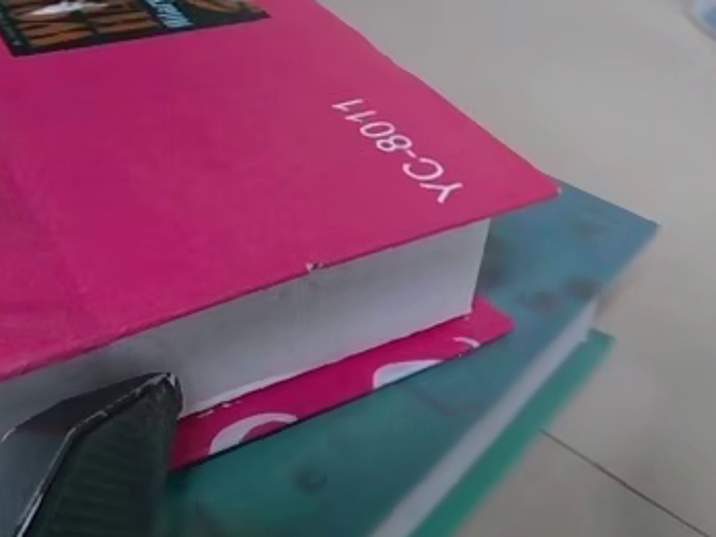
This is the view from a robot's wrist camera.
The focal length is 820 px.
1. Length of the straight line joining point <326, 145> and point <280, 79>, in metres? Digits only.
0.023
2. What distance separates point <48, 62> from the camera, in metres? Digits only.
0.142
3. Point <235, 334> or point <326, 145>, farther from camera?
point <326, 145>
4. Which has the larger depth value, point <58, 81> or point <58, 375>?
point <58, 81>
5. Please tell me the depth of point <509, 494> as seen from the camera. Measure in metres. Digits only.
0.138
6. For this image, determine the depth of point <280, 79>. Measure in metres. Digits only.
0.147
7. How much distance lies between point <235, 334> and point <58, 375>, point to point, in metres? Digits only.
0.023
